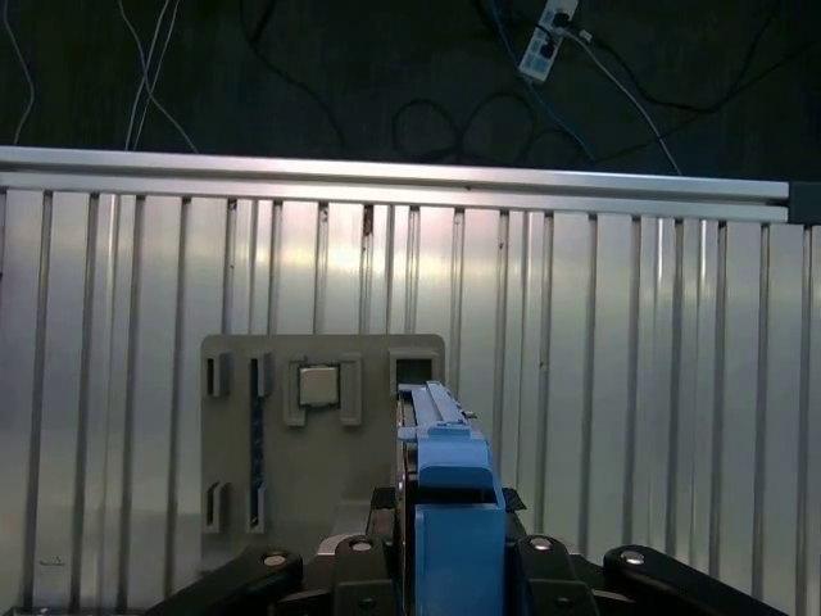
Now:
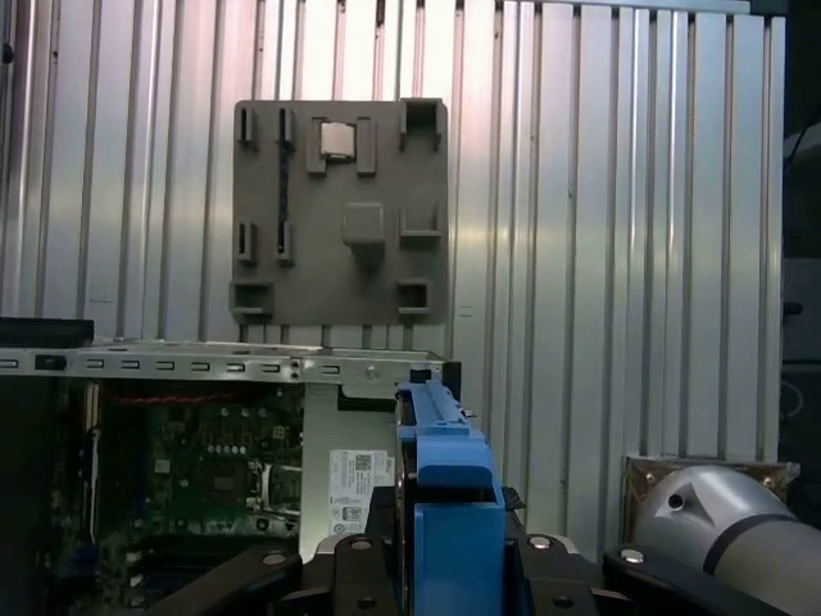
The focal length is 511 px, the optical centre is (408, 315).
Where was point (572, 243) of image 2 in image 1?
[587, 487]
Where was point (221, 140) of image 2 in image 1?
[186, 378]
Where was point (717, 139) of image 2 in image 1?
[751, 363]
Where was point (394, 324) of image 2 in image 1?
hidden
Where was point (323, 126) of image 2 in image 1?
[302, 371]
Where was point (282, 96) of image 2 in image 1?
[256, 330]
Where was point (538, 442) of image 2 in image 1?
out of view
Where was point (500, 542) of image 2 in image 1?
on the gripper
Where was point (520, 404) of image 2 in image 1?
out of view
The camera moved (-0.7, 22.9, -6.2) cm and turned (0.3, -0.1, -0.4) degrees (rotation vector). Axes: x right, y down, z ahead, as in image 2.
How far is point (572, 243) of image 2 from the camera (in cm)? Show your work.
In image 1: (587, 487)
Lens distortion: small
With the camera's turn undone = (587, 487) rotated by (-0.3, 0.1, 0.4) degrees = (587, 491)
Shift in y = 491 - 243 = 248 px
Pixels from centre = 491 - 315 = 176 px
Depth = (focal length × move down - pixels from centre × move ahead) / shift = (511 × 22.9 - 176 × (-6.2)) / 248 = (11701.9 - (-1091.2)) / 248 = 12793.1 / 248 = 51.6 cm
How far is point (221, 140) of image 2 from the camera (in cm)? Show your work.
In image 1: (186, 378)
Lens distortion: small
With the camera's turn undone = (186, 378) rotated by (-0.3, 0.1, 0.4) degrees = (186, 379)
Shift in y = 379 - 140 = 239 px
Pixels from centre = 379 - 315 = 64 px
Depth = (focal length × move down - pixels from centre × move ahead) / shift = (511 × 22.9 - 64 × (-6.2)) / 239 = (11701.9 - (-396.8)) / 239 = 12098.7 / 239 = 50.6 cm
